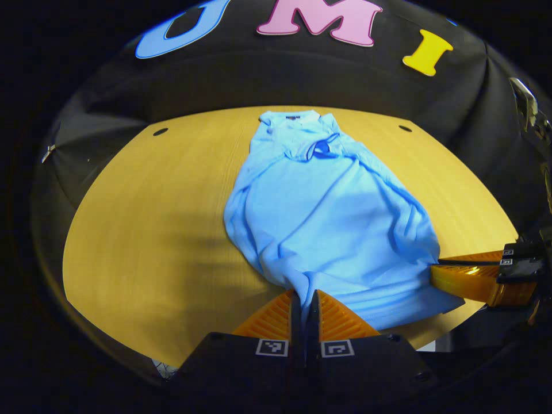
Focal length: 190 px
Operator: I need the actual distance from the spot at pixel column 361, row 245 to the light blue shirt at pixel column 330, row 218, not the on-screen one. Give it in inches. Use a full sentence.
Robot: The segment joining the spot at pixel column 361, row 245 and the light blue shirt at pixel column 330, row 218 has a length of 2.2 inches.
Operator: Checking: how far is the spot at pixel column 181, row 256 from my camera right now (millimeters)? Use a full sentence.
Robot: Seen from the camera, the spot at pixel column 181, row 256 lies at a depth of 198 millimeters.
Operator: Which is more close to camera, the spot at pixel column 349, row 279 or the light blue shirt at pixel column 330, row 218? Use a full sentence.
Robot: In the comparison between the spot at pixel column 349, row 279 and the light blue shirt at pixel column 330, row 218, the closer to the camera is the spot at pixel column 349, row 279.
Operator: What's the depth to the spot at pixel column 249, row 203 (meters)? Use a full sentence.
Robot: The spot at pixel column 249, row 203 sits 0.239 meters from the camera.
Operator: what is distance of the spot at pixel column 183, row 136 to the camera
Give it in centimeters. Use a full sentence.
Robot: The camera is separated from the spot at pixel column 183, row 136 by 42.5 centimeters.
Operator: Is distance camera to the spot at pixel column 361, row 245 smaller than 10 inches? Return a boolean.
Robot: True
